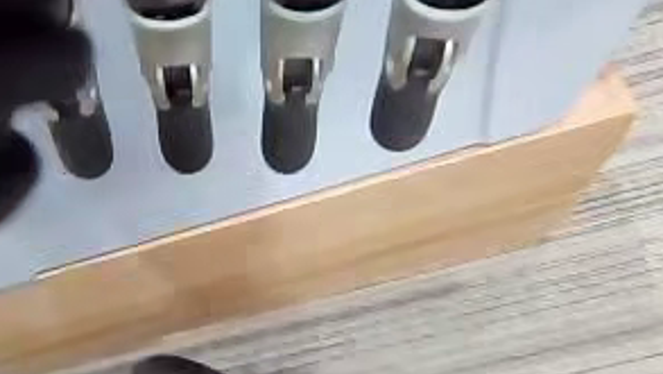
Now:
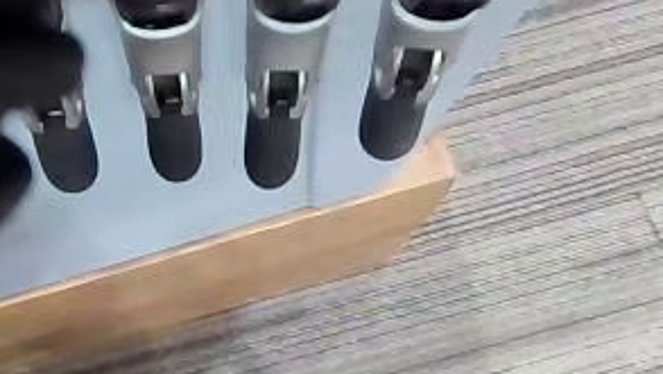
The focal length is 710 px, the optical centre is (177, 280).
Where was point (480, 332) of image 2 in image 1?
[658, 307]
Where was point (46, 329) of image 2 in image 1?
[209, 277]
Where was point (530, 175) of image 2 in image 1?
out of view
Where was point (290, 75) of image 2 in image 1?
moved
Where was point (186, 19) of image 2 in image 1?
on the gripper
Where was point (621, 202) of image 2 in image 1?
out of view
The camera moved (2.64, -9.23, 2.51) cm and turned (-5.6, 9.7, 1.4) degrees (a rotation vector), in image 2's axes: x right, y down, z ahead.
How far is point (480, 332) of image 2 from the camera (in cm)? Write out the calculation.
Match in image 1: (658, 307)
Lens distortion: small
With the camera's turn undone = (658, 307) rotated by (5.6, -9.7, -1.4) degrees = (500, 229)
Disparity in y = 229 − 332 = -103 px
Pixels from centre = 229 − 280 = -51 px
Depth = (focal length × move down − pixels from centre × move ahead) / disparity = (710 × (-9.23) − (-51) × 2.51) / (-103) = (-6553.3 − (-128.01)) / (-103) = -6425.29 / (-103) = 62.4 cm
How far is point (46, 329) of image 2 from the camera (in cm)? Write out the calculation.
Match in image 1: (209, 277)
Lens distortion: small
With the camera's turn undone = (209, 277) rotated by (5.6, -9.7, -1.4) degrees = (87, 208)
Disparity in y = 208 − 329 = -121 px
Pixels from centre = 208 − 280 = -72 px
Depth = (focal length × move down − pixels from centre × move ahead) / disparity = (710 × (-9.23) − (-72) × 2.51) / (-121) = (-6553.3 − (-180.72)) / (-121) = -6372.58 / (-121) = 52.7 cm
